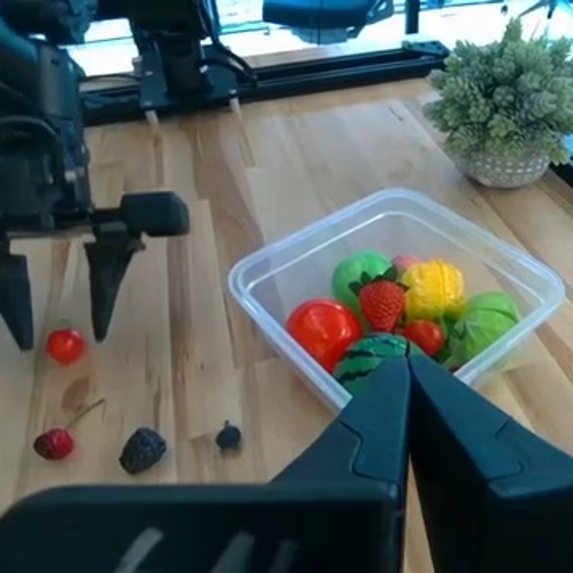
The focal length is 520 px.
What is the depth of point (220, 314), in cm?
41.4
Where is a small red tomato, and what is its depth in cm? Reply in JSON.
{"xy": [323, 325], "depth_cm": 33.7}
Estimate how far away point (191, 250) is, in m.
0.475
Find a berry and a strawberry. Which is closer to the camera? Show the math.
Berry: at (142, 452), depth ≈ 31.4 cm
Strawberry: at (379, 292), depth ≈ 36.0 cm
Comparison: 31.4 < 36.0
Closer: berry
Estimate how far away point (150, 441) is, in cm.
31.9
